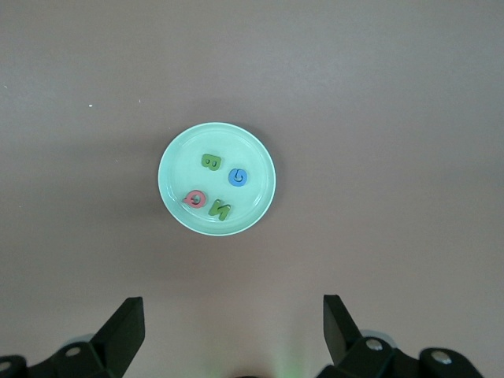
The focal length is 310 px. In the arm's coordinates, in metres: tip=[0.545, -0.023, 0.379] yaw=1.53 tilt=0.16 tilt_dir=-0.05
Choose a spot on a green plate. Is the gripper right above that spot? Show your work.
Green plate: at (216, 177)
Where the gripper would land: (245, 165)
Gap right in the picture ≈ -0.051 m
Gap up in the picture ≈ -0.021 m
Picture right, in the arm's axes = (cos(yaw), sin(yaw)) = (cos(1.53), sin(1.53)) = (0.041, 0.999)
Picture up, in the arm's axes = (-sin(yaw), cos(yaw)) = (-0.999, 0.041)
Move = gap right × picture right + gap up × picture up = -0.051 × (0.041, 0.999) + (-0.021) × (-0.999, 0.041) = (0.019, -0.052) m
Target = tip + move = (0.545, -0.023) + (0.019, -0.052) = (0.564, -0.075) m
Length of the move = √(0.019² + (-0.052)²) = 0.055 m
Lined up (within 0.02 m)? 0.055 ≥ 0.02, so no
